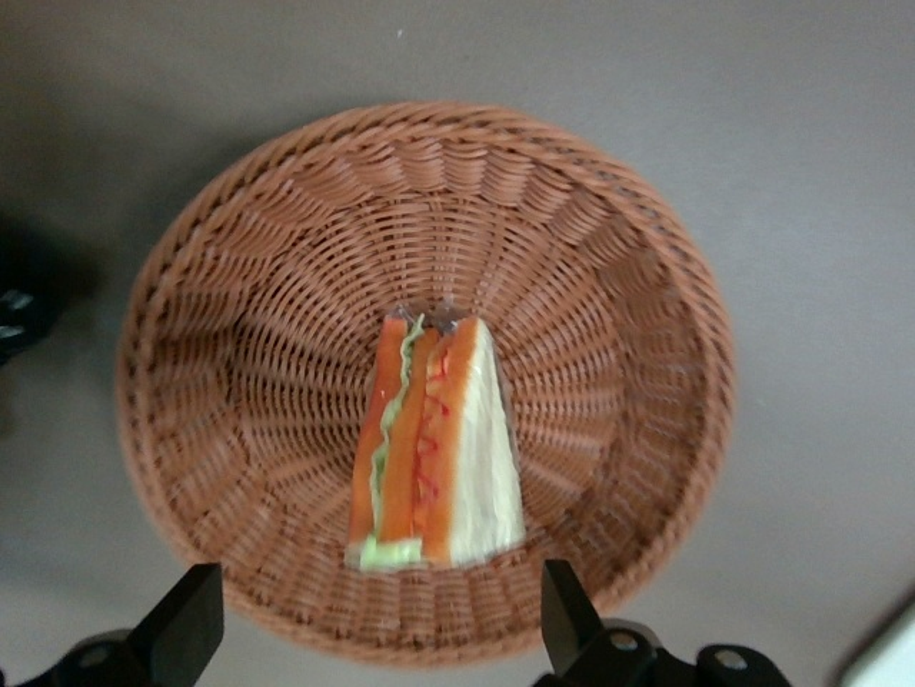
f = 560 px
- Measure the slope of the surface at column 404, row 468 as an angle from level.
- 49 deg
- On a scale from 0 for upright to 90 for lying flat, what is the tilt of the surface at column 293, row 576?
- 47 deg
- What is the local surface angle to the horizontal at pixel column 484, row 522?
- 67 deg
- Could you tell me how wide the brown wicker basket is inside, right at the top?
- 0.264 meters
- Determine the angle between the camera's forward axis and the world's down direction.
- 16 deg
